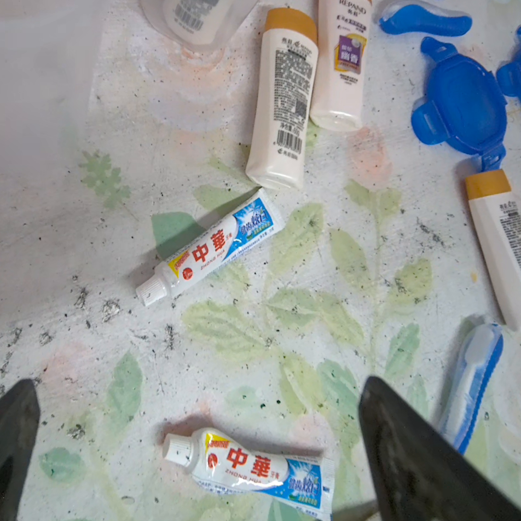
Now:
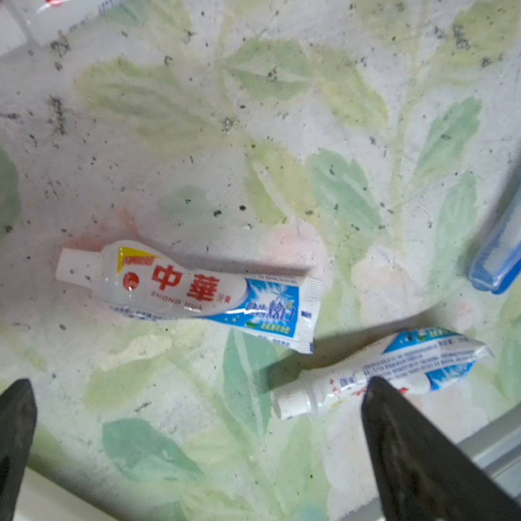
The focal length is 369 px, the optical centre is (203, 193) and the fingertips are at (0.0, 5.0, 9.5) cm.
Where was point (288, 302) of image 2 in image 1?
[314, 478]
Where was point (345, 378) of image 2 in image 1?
out of view
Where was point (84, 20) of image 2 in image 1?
[196, 282]
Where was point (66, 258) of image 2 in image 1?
[173, 442]
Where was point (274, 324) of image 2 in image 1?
[307, 497]
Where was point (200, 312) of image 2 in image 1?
[258, 486]
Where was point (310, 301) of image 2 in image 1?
[327, 477]
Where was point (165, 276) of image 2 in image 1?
[236, 457]
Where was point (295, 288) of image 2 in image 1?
[317, 467]
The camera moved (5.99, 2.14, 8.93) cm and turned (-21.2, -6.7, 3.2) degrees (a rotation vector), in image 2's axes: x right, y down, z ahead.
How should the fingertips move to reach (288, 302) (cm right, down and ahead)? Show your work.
Match in image 1: (314, 478)
Lens distortion: small
Corrected for the turn = (314, 478) rotated by (21.2, 6.7, -3.2) degrees = (349, 302)
Shift in x = 349 - 288 = 61 px
Pixels from centre = 349 - 203 = 146 px
Depth = (focal length · move right - pixels from centre · move ahead) / shift = (369 · 5.99 - 146 · 8.93) / 61 = (2210.31 - 1303.78) / 61 = 906.53 / 61 = 14.9 cm
Right of the camera ≈ 3.4 cm
Down from the camera ≈ 4.1 cm
From the fingertips = (right, down, depth) - fingertips = (3.4, 4.1, 14.9) - (0.0, 5.0, 9.5) = (3.4, -0.9, 5.4) cm
Between the fingers? no
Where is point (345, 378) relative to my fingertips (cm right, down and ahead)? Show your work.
Match in image 1: out of view, so can't triangulate
Depth by eye ≈ 15.1 cm
Right of the camera ≈ 5.8 cm
Down from the camera ≈ 7.1 cm
From the fingertips = (right, down, depth) - fingertips = (5.8, 7.1, 15.1) - (0.0, 5.0, 9.5) = (5.8, 2.1, 5.6) cm
Between the fingers? no
